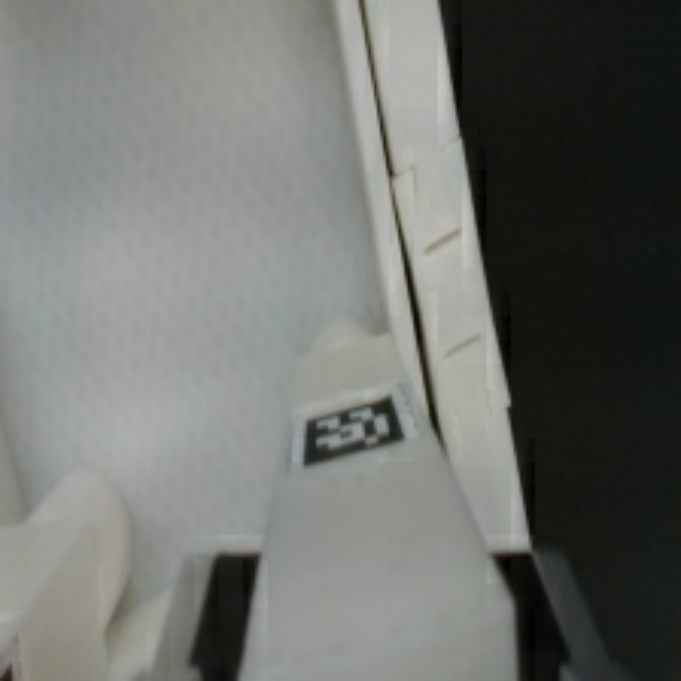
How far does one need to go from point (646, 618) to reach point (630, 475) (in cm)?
3.5

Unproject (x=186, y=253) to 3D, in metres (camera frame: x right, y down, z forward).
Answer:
(-0.050, -0.014, 0.152)

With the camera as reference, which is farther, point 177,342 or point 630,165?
point 630,165

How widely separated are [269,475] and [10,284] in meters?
0.111

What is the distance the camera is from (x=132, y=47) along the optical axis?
0.165m

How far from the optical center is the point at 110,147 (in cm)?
15.5

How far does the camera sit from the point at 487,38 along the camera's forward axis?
16.9cm

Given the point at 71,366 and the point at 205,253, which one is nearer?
the point at 205,253

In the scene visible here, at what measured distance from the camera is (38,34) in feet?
0.557

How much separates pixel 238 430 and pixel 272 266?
0.031 meters

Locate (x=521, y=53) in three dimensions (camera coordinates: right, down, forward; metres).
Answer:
(0.062, -0.056, 0.170)

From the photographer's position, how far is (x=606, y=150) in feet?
0.564

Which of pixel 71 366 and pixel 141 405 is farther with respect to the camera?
pixel 71 366

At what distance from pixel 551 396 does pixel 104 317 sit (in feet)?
0.531

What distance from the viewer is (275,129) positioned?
172mm

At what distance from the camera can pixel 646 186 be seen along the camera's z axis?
0.566 ft

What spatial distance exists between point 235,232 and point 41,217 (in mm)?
71

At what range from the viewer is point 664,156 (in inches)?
6.74

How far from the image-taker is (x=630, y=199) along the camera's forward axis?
17.3 cm

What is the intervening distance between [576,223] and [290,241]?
4.07 inches

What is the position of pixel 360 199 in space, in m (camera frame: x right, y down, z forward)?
(0.005, -0.028, 0.173)
